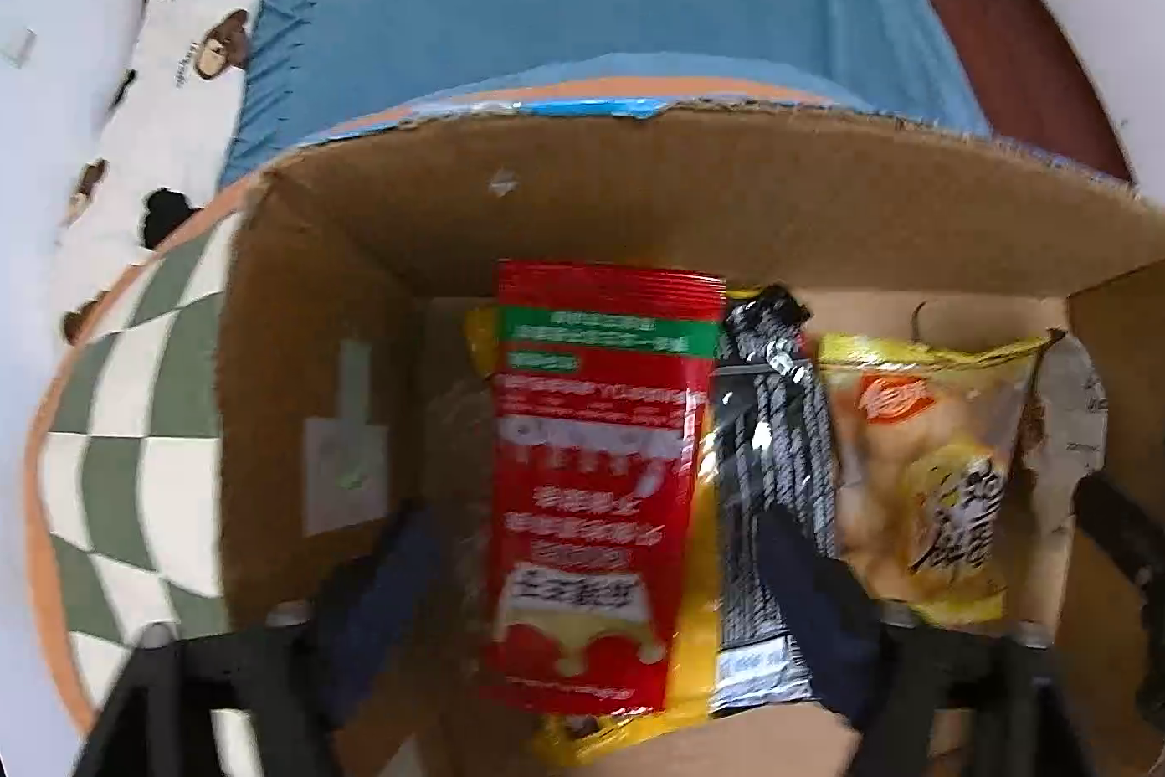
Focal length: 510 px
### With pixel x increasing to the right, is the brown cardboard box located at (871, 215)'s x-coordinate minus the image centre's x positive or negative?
Positive

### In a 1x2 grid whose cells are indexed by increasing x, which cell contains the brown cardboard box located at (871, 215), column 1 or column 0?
Column 1

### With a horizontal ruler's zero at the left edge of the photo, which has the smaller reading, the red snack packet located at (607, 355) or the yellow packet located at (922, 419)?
The red snack packet

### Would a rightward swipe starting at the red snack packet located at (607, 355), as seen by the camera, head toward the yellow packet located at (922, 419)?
Yes

